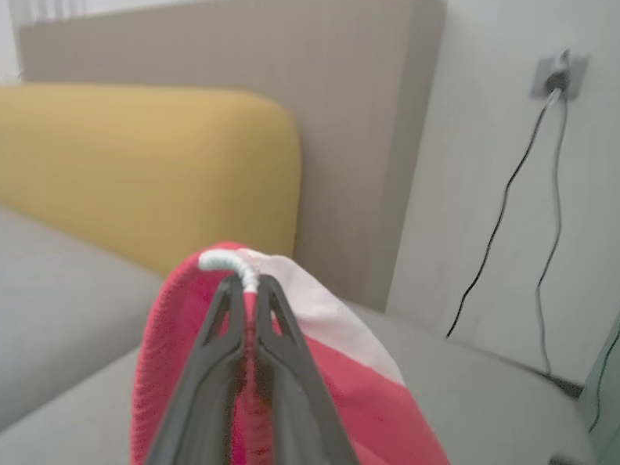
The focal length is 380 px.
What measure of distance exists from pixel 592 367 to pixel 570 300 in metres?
0.18

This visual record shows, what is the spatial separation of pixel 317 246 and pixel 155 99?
49.6 centimetres

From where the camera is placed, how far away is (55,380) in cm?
47.5

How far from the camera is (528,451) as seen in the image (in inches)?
16.01

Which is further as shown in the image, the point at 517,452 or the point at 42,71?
the point at 42,71

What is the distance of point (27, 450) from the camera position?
302 millimetres

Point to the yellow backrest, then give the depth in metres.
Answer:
[138,169], 0.742 metres

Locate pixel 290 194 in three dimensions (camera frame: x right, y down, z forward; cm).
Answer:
(-4.7, -8.6, 88.6)

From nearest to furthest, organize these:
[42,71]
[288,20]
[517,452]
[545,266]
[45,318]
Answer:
[517,452] → [45,318] → [288,20] → [545,266] → [42,71]

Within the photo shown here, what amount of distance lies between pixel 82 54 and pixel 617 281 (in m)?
1.64

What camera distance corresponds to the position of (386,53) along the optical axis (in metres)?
0.78

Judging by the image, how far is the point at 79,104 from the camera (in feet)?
2.75

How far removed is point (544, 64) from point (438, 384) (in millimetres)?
760

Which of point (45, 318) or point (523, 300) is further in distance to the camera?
point (523, 300)

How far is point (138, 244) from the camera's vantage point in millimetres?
792

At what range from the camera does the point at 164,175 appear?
2.324 feet

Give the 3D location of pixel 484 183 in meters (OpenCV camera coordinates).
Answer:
(0.419, -0.117, 1.016)

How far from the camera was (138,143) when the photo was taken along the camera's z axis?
2.385ft
